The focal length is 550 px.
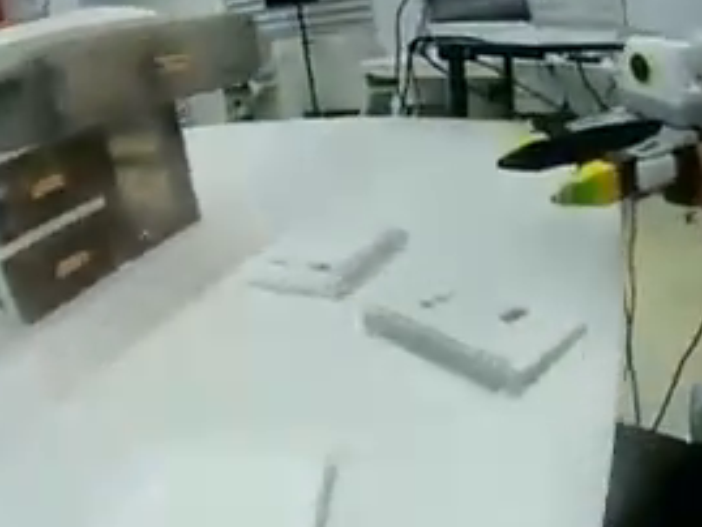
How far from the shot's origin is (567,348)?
11.92 inches

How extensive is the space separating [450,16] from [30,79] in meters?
0.872

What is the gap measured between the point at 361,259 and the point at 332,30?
4.997 meters

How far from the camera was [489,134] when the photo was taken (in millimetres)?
812

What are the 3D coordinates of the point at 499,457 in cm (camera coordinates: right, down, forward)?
(6.9, 8.7, 23.4)

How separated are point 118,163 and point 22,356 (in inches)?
7.33

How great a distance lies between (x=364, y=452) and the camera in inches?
9.65

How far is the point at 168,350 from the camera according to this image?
0.344 meters

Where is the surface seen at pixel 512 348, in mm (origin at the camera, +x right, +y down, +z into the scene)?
(89, 44, 288)

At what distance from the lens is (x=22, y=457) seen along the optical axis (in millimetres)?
255

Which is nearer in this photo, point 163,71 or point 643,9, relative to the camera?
point 163,71

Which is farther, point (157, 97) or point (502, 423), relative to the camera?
point (157, 97)

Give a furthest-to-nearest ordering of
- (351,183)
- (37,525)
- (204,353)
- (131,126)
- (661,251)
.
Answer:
(661,251) → (351,183) → (131,126) → (204,353) → (37,525)

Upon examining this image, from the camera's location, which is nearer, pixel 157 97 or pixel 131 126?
pixel 157 97

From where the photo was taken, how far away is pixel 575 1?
390.2cm

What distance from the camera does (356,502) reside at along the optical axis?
21.9 cm

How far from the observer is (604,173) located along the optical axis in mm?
331

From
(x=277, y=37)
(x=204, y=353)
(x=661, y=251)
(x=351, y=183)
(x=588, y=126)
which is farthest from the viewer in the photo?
(x=277, y=37)

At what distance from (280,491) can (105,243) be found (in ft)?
1.039

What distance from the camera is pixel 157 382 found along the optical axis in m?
0.312

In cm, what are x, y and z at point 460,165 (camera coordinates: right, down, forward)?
(13.6, -12.3, 66.9)

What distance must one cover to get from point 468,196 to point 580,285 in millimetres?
209

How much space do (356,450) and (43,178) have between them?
314mm
